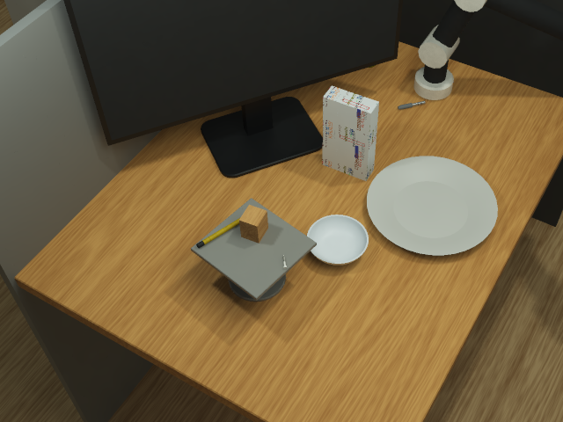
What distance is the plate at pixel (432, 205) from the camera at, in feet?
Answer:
4.7
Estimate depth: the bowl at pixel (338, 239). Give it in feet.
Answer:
4.5
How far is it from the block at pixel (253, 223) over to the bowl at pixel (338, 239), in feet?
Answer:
0.7
